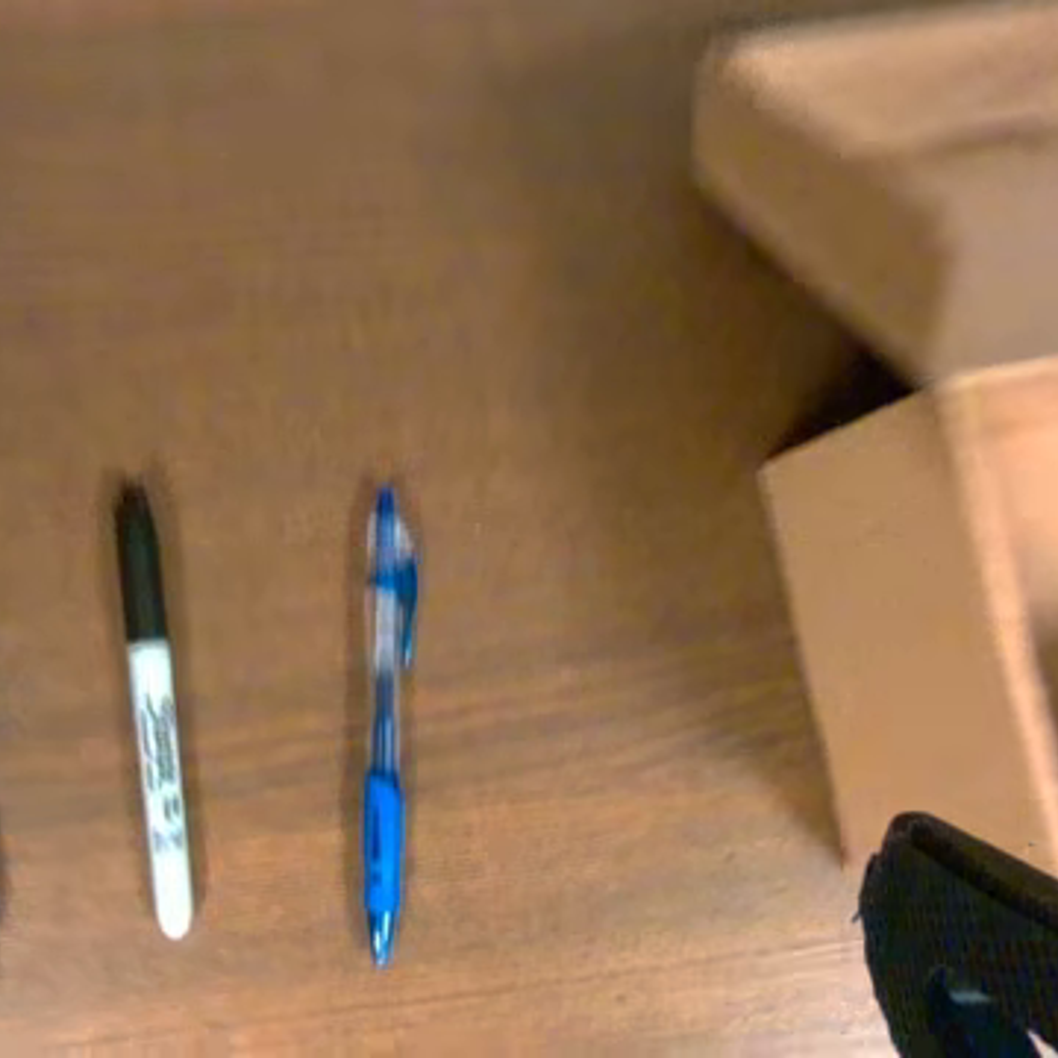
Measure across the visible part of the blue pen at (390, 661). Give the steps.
Actual size ≈ 14.4 cm
Edges: (383, 965), (394, 489)
Size in pixels = √((394 - 383)² + (965 - 489)²) = 476 px
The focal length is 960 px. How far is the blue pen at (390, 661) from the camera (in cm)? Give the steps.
Depth = focal length · actual size / size in pixels = 960 · 14.4 / 476 = 29.0 cm
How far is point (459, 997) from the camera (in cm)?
28.9
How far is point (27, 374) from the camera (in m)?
0.306
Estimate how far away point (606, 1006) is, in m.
0.291
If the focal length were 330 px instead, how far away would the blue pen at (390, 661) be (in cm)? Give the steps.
Depth = focal length · actual size / size in pixels = 330 · 14.4 / 476 = 10.0 cm
